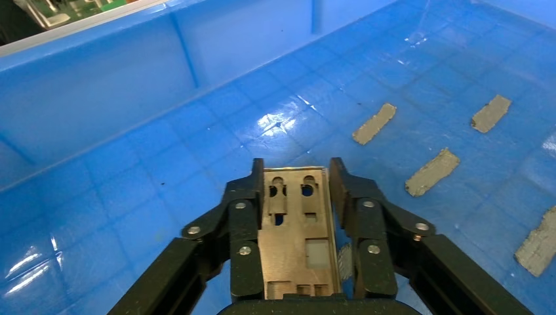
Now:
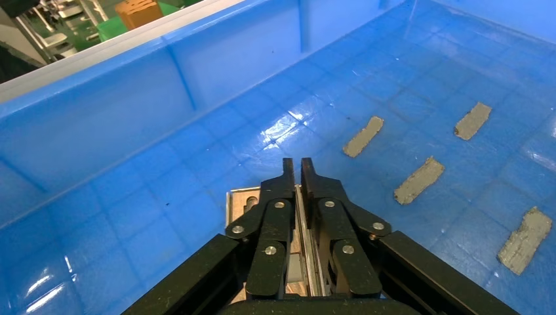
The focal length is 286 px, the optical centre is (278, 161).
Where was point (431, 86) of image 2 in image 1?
[447, 76]
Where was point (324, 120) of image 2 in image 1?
[333, 105]
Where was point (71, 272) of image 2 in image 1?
[56, 249]
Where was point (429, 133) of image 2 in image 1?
[444, 124]
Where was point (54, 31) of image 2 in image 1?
[57, 11]
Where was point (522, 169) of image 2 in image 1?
[542, 166]
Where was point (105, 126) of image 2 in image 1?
[99, 97]
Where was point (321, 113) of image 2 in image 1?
[330, 97]
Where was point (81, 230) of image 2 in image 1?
[69, 206]
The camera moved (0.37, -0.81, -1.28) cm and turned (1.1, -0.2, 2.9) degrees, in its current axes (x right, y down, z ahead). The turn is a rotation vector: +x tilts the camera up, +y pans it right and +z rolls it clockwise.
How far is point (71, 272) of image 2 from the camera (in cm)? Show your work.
Same point in image 1: (56, 249)
Lens distortion: small
Corrected for the turn = (56, 249) rotated by (-1.1, 0.2, -2.9) degrees = (61, 266)
Shift in x = 61 − 71 = -10 px
Pixels from centre = 61 − 278 = -217 px
Depth = (focal length × move right − pixels from centre × move ahead) ÷ shift = (286 × 0.37 − (-217) × (-1.28)) ÷ (-10) = (105.82 − 277.76) ÷ (-10) = -171.94 ÷ (-10) = 17.2 cm
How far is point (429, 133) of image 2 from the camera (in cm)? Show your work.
Same point in image 1: (444, 124)
Lens distortion: small
Corrected for the turn = (444, 124) rotated by (-1.1, 0.2, -2.9) degrees = (443, 121)
Shift in x = 443 − 429 = 14 px
Pixels from centre = 443 − 278 = 165 px
Depth = (focal length × move right − pixels from centre × move ahead) ÷ shift = (286 × 0.37 − 165 × (-1.28)) ÷ 14 = (105.82 − (-211.2)) ÷ 14 = 317.02 ÷ 14 = 22.6 cm
